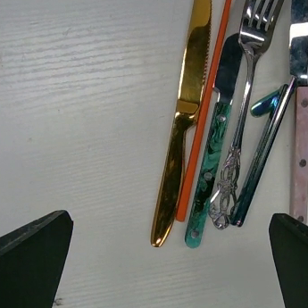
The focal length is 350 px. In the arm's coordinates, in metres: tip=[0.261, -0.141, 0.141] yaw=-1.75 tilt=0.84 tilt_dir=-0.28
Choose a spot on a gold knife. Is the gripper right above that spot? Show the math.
Gold knife: pixel (182, 130)
Where the gripper would land: (158, 193)
Offset right in the picture ~ 0.018 m
Offset up in the picture ~ 0.048 m
Picture right, in the arm's axes = (cos(yaw), sin(yaw)) = (cos(-1.75), sin(-1.75)) = (-0.178, -0.984)
Picture up, in the arm's axes = (-sin(yaw), cos(yaw)) = (0.984, -0.178)
Move = offset right * picture right + offset up * picture up = 0.018 * (-0.178, -0.984) + 0.048 * (0.984, -0.178) = (0.044, -0.026) m
Target = tip + move = (0.261, -0.141) + (0.044, -0.026) = (0.305, -0.167) m
Length of the move = sqrt(0.044**2 + (-0.026)**2) = 0.051 m
Lined up (within 0.02 m)? 0.051 >= 0.02, so no
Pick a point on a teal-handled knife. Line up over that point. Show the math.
Teal-handled knife: pixel (213, 161)
Where the gripper would land: (158, 193)
Offset right in the picture ~ 0.042 m
Offset up in the picture ~ 0.025 m
Picture right, in the arm's axes = (cos(yaw), sin(yaw)) = (cos(-1.75), sin(-1.75)) = (-0.178, -0.984)
Picture up, in the arm's axes = (-sin(yaw), cos(yaw)) = (0.984, -0.178)
Move = offset right * picture right + offset up * picture up = 0.042 * (-0.178, -0.984) + 0.025 * (0.984, -0.178) = (0.017, -0.046) m
Target = tip + move = (0.261, -0.141) + (0.017, -0.046) = (0.278, -0.187) m
Length of the move = sqrt(0.017**2 + (-0.046)**2) = 0.049 m
Lined up before moving (within 0.02 m)? 0.049 >= 0.02, so no
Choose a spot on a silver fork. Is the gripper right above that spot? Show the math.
Silver fork: pixel (248, 86)
Where the gripper would land: (158, 193)
Offset right in the picture ~ 0.069 m
Offset up in the picture ~ 0.084 m
Picture right, in the arm's axes = (cos(yaw), sin(yaw)) = (cos(-1.75), sin(-1.75)) = (-0.178, -0.984)
Picture up, in the arm's axes = (-sin(yaw), cos(yaw)) = (0.984, -0.178)
Move = offset right * picture right + offset up * picture up = 0.069 * (-0.178, -0.984) + 0.084 * (0.984, -0.178) = (0.070, -0.083) m
Target = tip + move = (0.261, -0.141) + (0.070, -0.083) = (0.331, -0.224) m
Length of the move = sqrt(0.070**2 + (-0.083)**2) = 0.109 m
Lined up (within 0.02 m)? 0.109 >= 0.02, so no
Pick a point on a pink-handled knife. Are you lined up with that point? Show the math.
Pink-handled knife: pixel (300, 147)
Where the gripper would land: (158, 193)
Offset right in the picture ~ 0.108 m
Offset up in the picture ~ 0.036 m
Picture right, in the arm's axes = (cos(yaw), sin(yaw)) = (cos(-1.75), sin(-1.75)) = (-0.178, -0.984)
Picture up, in the arm's axes = (-sin(yaw), cos(yaw)) = (0.984, -0.178)
Move = offset right * picture right + offset up * picture up = 0.108 * (-0.178, -0.984) + 0.036 * (0.984, -0.178) = (0.016, -0.113) m
Target = tip + move = (0.261, -0.141) + (0.016, -0.113) = (0.277, -0.254) m
Length of the move = sqrt(0.016**2 + (-0.113)**2) = 0.114 m
Lined up (within 0.02 m)? 0.114 >= 0.02, so no
